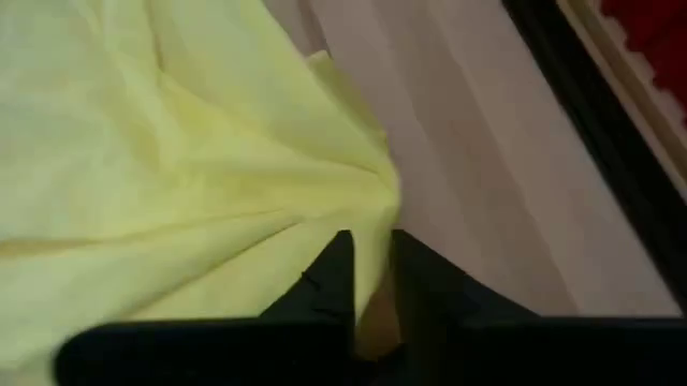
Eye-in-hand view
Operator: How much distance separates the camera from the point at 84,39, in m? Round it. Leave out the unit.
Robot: 0.25
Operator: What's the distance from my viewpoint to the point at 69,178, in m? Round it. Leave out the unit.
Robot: 0.22
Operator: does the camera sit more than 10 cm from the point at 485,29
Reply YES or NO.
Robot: YES
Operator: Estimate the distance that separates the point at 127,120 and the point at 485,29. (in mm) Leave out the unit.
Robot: 267
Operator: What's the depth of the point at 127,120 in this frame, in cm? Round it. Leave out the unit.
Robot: 23
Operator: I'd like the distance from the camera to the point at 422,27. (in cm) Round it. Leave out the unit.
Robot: 27
